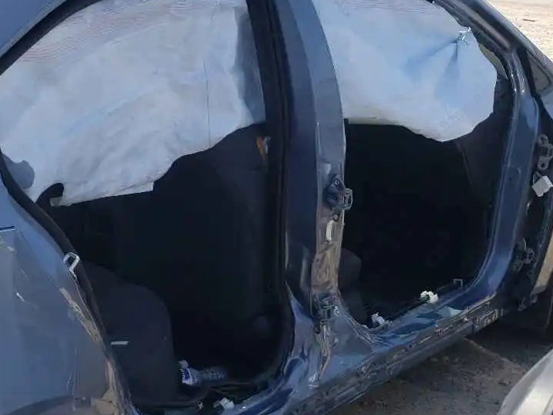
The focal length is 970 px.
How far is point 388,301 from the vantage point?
3.55 metres

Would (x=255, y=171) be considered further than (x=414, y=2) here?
No

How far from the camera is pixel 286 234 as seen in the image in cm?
269

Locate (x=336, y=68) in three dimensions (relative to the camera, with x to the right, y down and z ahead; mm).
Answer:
(168, -398, 2885)

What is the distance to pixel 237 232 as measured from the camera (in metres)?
2.72

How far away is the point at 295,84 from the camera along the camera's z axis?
2658mm

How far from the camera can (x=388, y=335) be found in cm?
312

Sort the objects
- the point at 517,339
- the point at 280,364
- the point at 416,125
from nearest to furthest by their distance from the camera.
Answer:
the point at 280,364 < the point at 416,125 < the point at 517,339

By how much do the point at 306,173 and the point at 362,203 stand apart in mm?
1217

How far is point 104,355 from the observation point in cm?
195

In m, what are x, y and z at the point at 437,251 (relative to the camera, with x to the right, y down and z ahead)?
(0.60, 0.17, 3.78)

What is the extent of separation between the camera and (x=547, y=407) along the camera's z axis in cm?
163

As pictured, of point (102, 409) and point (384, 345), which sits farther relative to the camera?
point (384, 345)

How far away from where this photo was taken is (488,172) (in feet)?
12.1

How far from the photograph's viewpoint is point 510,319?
4143mm

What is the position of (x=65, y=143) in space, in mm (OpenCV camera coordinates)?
(-475, -147, 2165)

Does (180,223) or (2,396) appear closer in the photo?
(2,396)

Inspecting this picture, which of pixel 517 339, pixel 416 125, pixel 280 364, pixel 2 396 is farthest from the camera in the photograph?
pixel 517 339

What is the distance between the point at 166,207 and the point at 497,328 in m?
1.98

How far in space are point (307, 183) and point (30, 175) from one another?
0.88 meters

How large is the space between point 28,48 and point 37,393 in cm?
71

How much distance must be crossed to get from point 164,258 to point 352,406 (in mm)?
1014

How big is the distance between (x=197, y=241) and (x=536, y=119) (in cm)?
152
